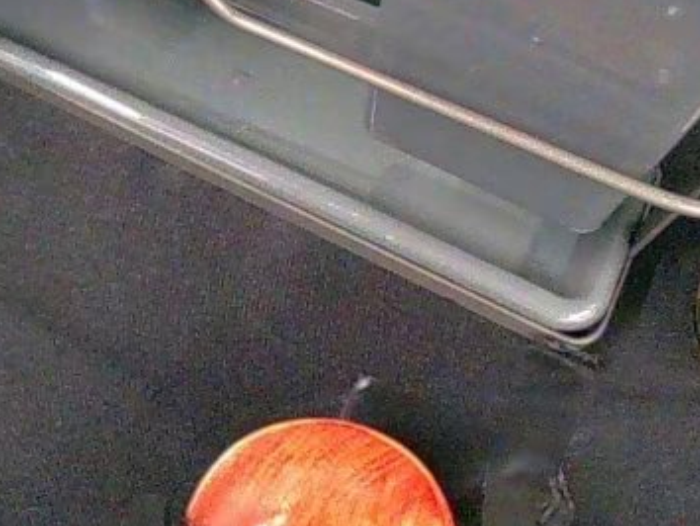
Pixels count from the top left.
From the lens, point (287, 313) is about 0.210 metres away.
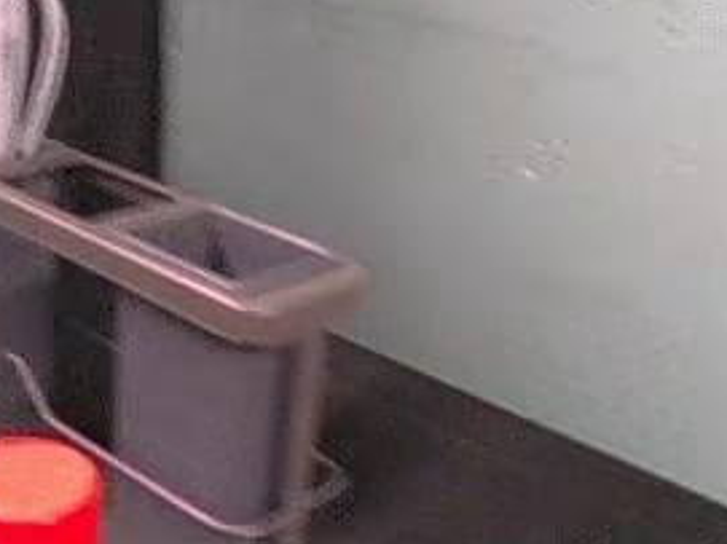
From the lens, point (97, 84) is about 1.054 metres away.
